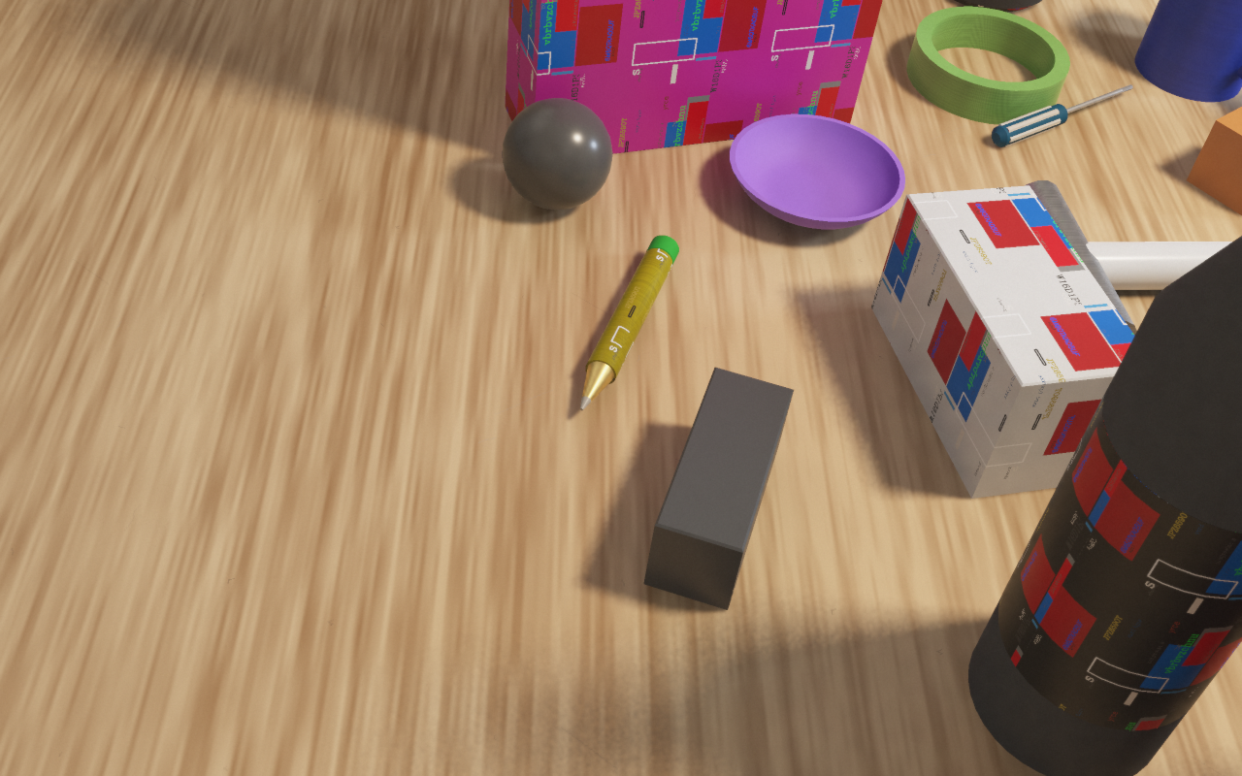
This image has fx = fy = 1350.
| depth at the surface at [1035, 95] | 79.4 cm. |
| 3D distance between the bowl @ [816, 171] and the box @ [998, 333] | 21.4 cm. |
| measured depth of the marker @ [629, 317] | 63.2 cm. |
| the box @ [998, 333] vs the bowl @ [816, 171] farther | The bowl. |
| depth to the surface at [1033, 149] | 79.0 cm. |
